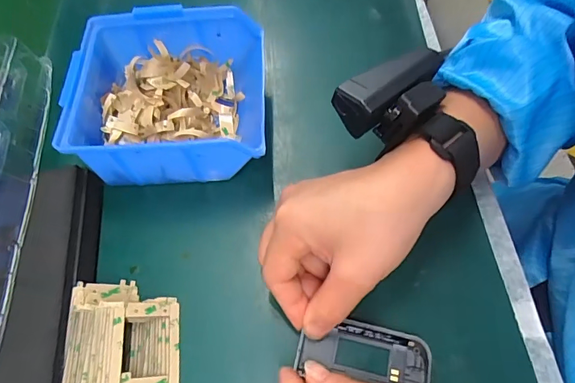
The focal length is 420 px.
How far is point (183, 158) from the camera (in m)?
0.277
